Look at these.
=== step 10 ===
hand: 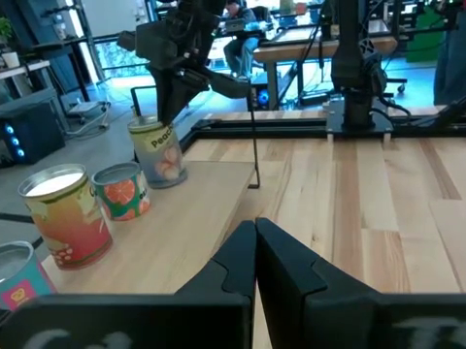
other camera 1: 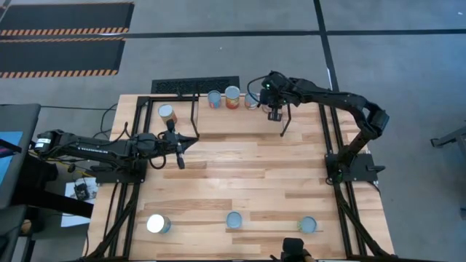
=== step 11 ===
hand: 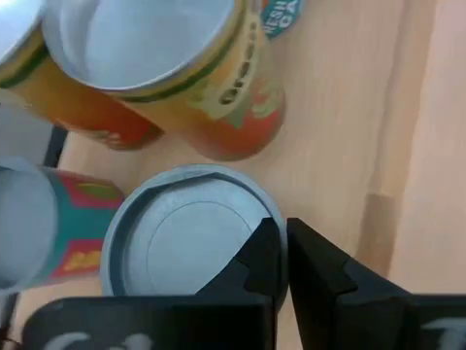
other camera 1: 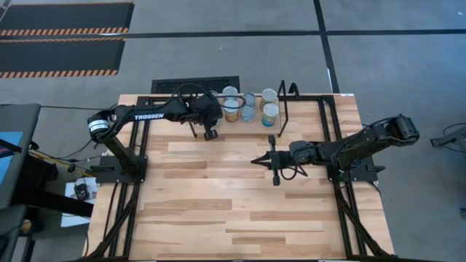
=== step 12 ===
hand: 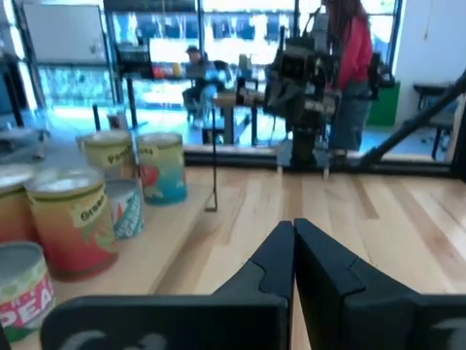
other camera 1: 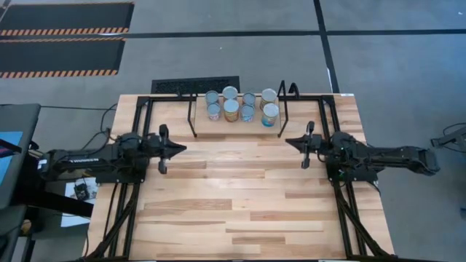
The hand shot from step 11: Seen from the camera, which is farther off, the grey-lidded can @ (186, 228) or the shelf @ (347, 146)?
The shelf.
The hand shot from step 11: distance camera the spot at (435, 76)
Approximately 20.3 cm.
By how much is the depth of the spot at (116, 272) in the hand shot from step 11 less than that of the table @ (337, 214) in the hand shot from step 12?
42.3 cm.
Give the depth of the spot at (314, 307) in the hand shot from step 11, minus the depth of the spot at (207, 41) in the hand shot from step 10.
-32.7 cm.
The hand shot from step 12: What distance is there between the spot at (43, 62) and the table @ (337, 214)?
Approximately 494.2 cm.
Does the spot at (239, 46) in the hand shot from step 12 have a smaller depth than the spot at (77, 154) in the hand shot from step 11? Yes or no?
No.
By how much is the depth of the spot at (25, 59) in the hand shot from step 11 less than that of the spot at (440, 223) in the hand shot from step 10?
29.0 cm.
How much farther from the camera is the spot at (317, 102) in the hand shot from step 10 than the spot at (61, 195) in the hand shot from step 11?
266.7 cm.
